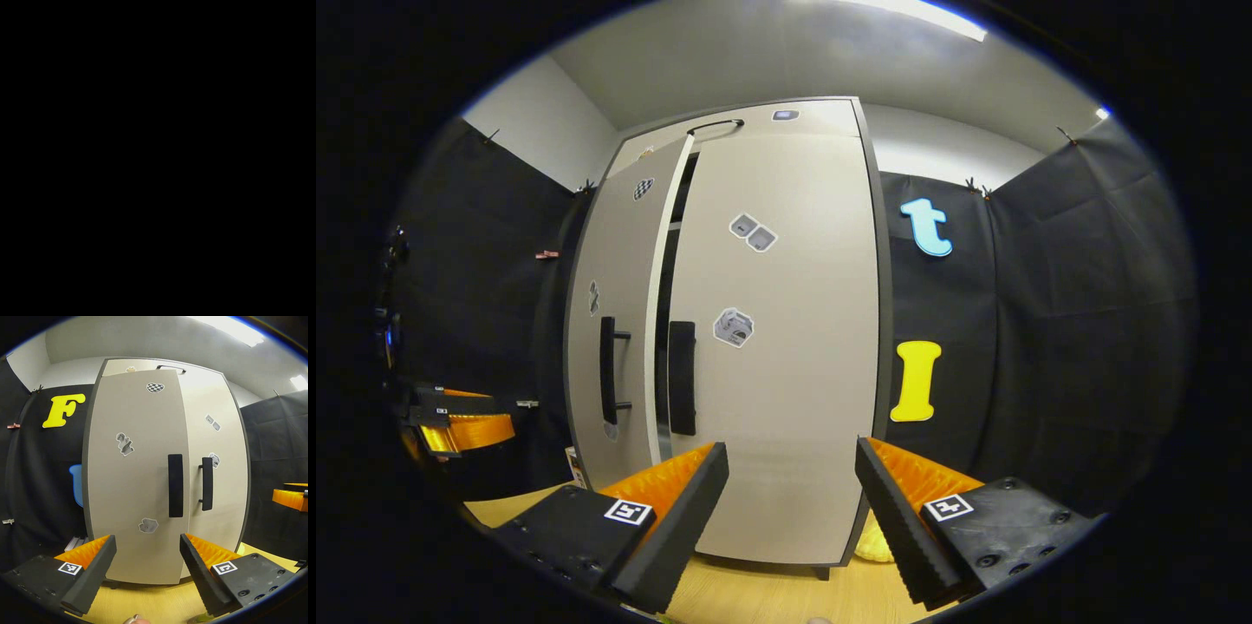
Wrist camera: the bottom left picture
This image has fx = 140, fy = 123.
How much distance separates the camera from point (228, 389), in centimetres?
About 42.8cm.

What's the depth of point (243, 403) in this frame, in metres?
About 1.703m.

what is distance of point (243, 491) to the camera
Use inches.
About 15.6in.

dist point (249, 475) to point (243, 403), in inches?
About 87.4in.

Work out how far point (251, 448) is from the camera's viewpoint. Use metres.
About 1.049m.

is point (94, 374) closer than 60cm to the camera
No.

